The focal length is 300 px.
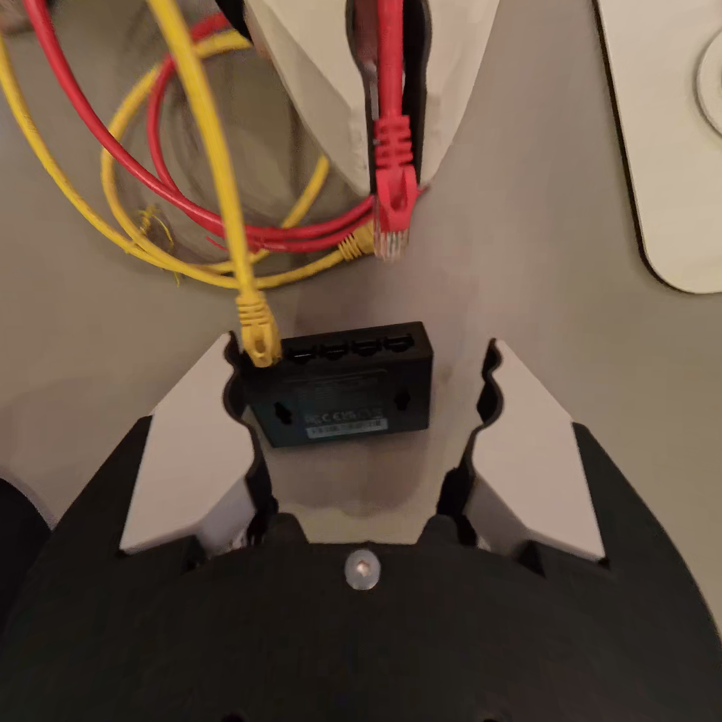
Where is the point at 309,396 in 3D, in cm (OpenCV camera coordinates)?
(-2.2, 1.6, 13.2)

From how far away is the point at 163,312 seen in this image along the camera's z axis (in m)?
0.183

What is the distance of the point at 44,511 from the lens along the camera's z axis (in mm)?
177

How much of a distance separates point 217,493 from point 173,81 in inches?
10.14

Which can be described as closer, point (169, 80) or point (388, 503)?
point (388, 503)

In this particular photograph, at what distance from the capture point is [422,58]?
0.075m

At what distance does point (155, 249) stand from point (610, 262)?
0.259 metres

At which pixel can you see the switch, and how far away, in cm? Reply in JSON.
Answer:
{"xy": [351, 390], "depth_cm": 13.1}

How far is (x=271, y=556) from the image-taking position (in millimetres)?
51

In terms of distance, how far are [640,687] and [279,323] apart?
0.577 ft

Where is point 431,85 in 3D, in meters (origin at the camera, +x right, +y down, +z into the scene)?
(0.018, -0.069, 0.076)

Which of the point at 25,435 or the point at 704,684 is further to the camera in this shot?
the point at 25,435

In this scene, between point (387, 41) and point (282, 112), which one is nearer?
point (387, 41)

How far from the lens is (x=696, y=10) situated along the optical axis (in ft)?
0.590

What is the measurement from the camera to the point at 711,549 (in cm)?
16.2

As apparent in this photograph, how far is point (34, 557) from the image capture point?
0.537 ft

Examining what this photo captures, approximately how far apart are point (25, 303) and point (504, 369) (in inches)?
10.64

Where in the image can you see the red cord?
(390,164)

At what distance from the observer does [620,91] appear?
17.8cm
